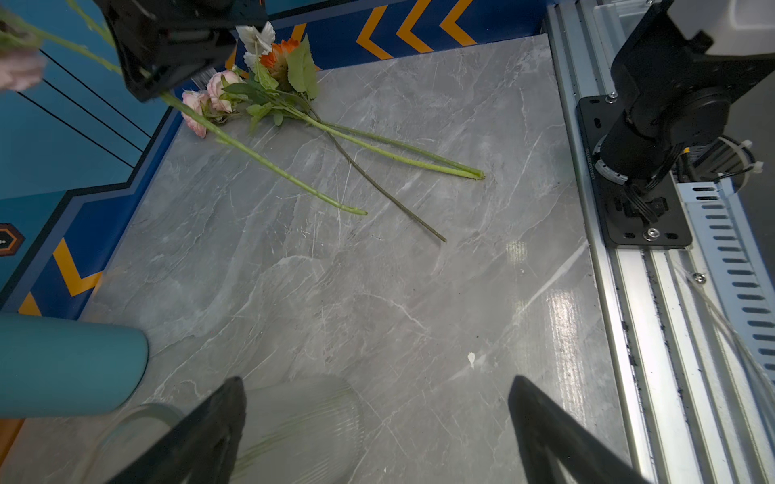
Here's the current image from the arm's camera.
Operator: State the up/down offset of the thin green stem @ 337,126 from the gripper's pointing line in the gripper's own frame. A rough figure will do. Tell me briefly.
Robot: 4 cm up in the wrist view.
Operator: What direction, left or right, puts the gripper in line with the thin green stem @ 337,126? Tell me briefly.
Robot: Left.
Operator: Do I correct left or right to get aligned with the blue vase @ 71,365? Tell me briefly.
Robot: My answer: left.
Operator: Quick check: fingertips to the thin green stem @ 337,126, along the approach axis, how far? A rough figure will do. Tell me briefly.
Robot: Approx. 43 cm.
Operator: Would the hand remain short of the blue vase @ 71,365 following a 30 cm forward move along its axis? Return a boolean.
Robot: false
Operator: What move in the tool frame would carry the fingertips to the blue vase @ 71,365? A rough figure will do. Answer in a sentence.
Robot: Move the gripper 32 cm left, 16 cm down and 14 cm forward.
